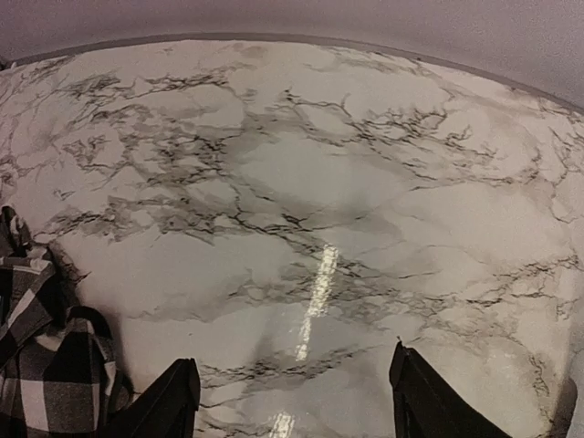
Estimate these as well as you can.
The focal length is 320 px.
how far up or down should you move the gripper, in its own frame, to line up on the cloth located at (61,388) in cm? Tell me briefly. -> Offset is 7.8 centimetres down.
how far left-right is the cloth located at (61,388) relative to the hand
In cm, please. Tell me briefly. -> My estimate is 14.6 centimetres to the left.
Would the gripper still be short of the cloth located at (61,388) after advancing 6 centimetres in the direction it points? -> No
